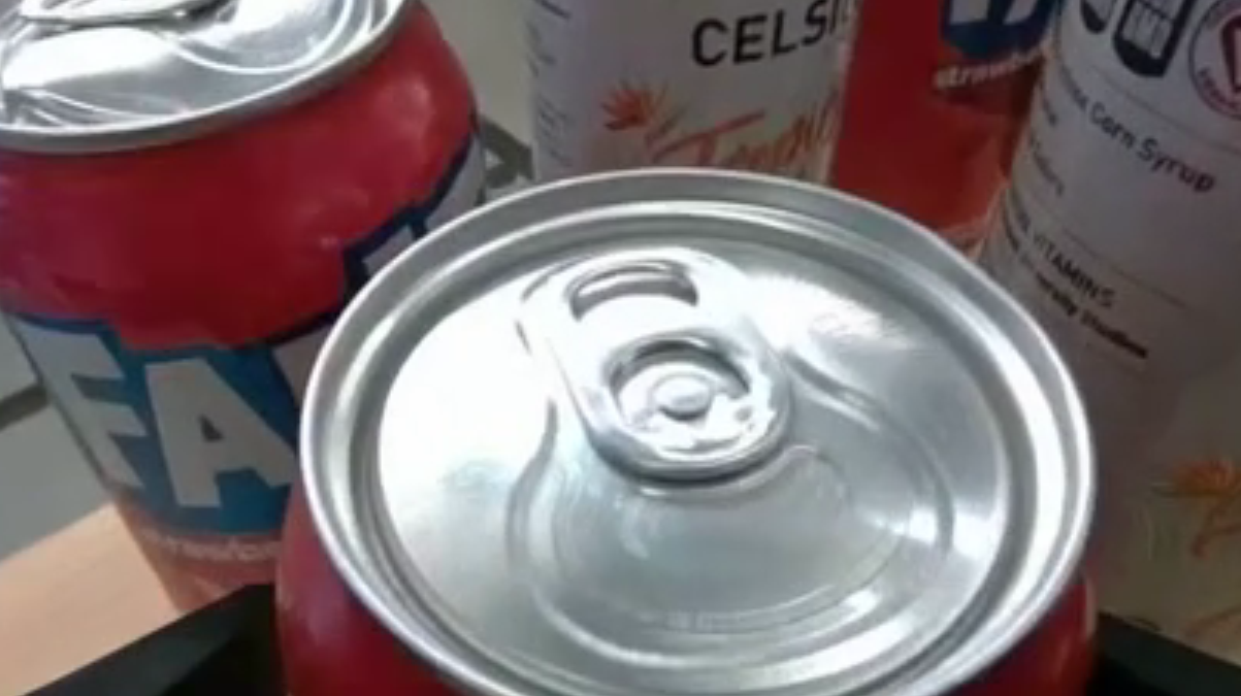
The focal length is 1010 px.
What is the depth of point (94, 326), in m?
0.110
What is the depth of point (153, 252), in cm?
10.4
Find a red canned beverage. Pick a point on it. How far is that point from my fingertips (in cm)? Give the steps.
Where the fingertips would meet: at (641, 632), depth ~ 11.0 cm
Red canned beverage: at (208, 97), depth ~ 10.3 cm
Ahead = object depth - fingertip depth = 10.3 - 11.0 = -0.7 cm
Right of the fingertips ~ -4.5 cm
Down from the fingertips ~ -5.6 cm
Distance = sqrt(ahead**2 + right**2 + down**2) = sqrt((-0.7)**2 + (-4.5)**2 + (-5.6)**2) = 7.2 cm
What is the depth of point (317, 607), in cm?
7.3
